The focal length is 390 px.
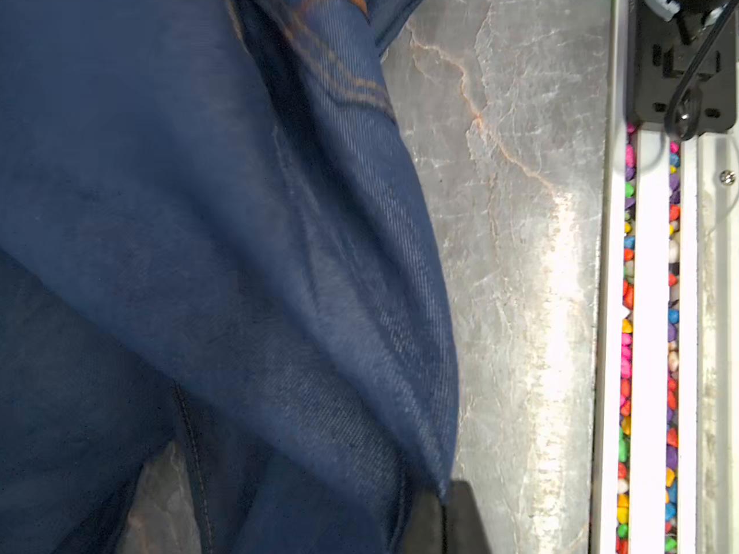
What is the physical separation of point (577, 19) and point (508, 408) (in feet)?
0.826

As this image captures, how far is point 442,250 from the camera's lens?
24.5 centimetres

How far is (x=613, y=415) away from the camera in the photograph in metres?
0.216

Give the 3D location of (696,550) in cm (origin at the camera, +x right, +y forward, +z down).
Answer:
(19.4, 19.7, 15.2)

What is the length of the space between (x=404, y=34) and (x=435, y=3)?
0.103 feet

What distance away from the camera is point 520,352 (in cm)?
22.9

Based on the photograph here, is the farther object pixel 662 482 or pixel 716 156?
pixel 716 156

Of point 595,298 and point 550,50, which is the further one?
point 550,50

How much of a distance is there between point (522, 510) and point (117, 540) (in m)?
0.233

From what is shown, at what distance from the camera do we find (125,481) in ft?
0.754

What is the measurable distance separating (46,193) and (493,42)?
25.4cm

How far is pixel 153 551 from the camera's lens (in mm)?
245

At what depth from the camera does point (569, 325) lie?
0.744ft

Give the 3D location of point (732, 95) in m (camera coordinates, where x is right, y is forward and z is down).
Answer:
(0.240, 0.223, -0.113)

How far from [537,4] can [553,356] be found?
22.7 centimetres

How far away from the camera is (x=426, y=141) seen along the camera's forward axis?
25.7 cm

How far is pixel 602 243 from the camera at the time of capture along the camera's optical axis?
232 millimetres

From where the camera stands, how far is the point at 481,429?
0.741ft

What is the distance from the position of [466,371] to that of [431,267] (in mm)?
144

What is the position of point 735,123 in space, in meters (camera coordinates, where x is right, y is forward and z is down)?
(0.241, 0.222, -0.095)
